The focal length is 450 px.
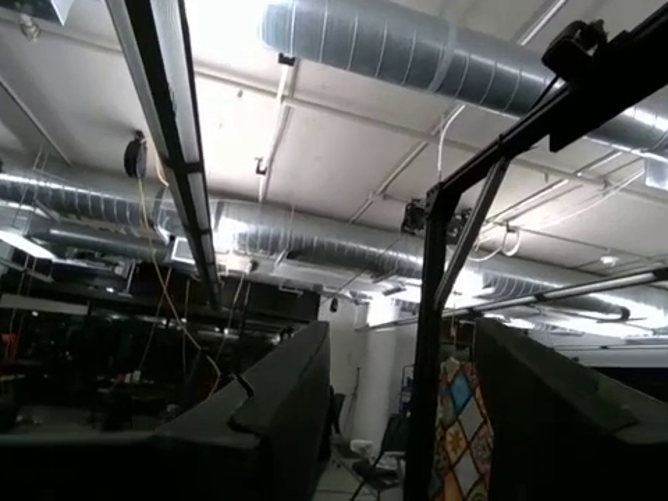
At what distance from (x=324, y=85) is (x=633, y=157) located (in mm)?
2080

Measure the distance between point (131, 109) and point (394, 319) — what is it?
3915mm

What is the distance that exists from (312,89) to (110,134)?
2.002 m

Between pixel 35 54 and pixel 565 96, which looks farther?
pixel 35 54

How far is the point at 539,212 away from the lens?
12.534 ft

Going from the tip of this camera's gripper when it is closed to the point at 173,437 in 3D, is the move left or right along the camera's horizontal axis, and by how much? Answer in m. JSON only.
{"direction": "left", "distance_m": 0.029}

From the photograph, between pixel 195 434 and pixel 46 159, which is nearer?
pixel 195 434

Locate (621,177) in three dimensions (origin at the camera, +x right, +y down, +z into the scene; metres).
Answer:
(2.061, -0.524, 3.114)

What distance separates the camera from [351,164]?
12.214 ft

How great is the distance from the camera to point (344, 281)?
5.806 metres

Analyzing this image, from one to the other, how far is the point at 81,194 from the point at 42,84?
55.99 inches

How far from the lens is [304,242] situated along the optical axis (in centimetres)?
483.7

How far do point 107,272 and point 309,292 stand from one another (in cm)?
257.7

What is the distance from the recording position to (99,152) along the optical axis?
13.929 ft

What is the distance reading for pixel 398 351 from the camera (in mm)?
5803

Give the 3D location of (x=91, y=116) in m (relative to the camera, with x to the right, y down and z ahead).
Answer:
(-1.902, -1.054, 3.630)

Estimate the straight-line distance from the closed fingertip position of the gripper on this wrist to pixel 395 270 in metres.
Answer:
4.987

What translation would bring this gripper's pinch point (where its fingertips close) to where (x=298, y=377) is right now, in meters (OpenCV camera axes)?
(-0.022, 0.001, -0.034)

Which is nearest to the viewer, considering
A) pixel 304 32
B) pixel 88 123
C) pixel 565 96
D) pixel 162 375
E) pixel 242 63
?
pixel 565 96

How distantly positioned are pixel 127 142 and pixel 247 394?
439.5cm

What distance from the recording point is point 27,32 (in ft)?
8.774

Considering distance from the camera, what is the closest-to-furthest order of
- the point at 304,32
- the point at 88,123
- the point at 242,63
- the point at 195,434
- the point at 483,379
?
the point at 195,434 < the point at 483,379 < the point at 304,32 < the point at 242,63 < the point at 88,123

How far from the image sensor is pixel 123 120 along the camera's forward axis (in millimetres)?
3625

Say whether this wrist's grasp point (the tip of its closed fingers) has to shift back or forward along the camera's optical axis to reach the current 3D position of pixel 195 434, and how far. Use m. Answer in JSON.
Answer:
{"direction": "back", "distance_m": 0.053}

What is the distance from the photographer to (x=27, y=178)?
4.403 m

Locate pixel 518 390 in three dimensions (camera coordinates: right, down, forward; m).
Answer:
(0.034, 0.025, 0.080)
